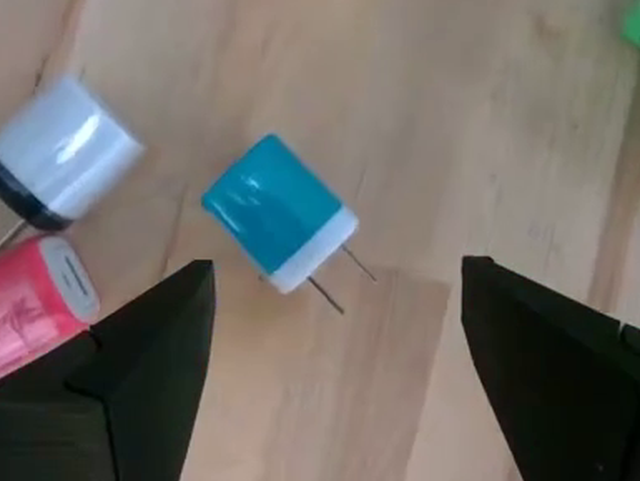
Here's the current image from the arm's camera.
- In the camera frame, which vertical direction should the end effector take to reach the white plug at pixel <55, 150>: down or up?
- Up
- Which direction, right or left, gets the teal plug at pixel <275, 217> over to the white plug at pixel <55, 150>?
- Left
